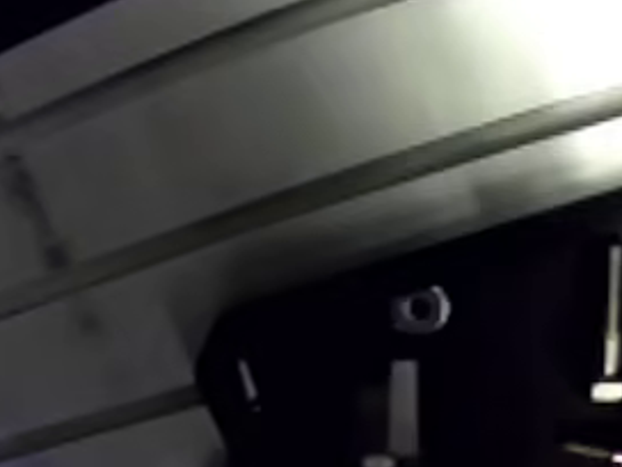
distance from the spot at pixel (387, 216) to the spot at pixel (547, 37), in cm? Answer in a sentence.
The real-world distance between the spot at pixel (387, 216) and the spot at pixel (547, 37) is approximately 6.9 cm.

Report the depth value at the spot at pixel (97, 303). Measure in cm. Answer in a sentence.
From the viewpoint of this photo, the spot at pixel (97, 303) is 27.4 cm away.

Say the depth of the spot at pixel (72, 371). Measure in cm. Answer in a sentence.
The estimated depth of the spot at pixel (72, 371) from the camera is 28.4 cm.

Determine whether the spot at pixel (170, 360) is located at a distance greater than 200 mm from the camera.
yes

